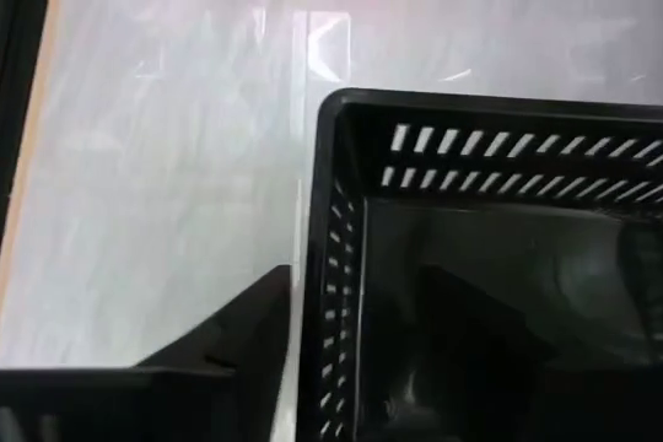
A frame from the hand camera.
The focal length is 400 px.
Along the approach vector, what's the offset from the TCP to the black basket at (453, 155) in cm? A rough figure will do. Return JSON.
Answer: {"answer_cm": 1}
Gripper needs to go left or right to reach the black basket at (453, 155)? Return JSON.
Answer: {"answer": "right"}
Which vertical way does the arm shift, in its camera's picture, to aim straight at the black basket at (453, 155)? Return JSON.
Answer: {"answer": "up"}
